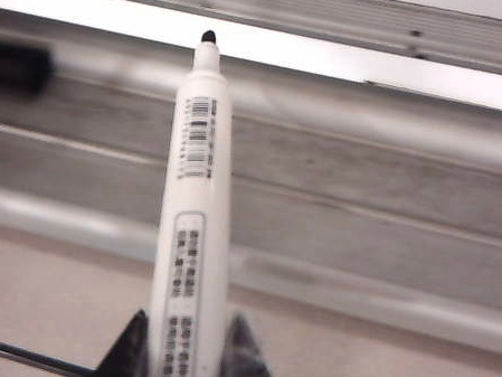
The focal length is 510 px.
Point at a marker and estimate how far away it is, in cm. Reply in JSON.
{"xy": [187, 311], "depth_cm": 8.9}
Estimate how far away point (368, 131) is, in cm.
15.9
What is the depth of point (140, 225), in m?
0.13
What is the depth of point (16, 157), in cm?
15.0
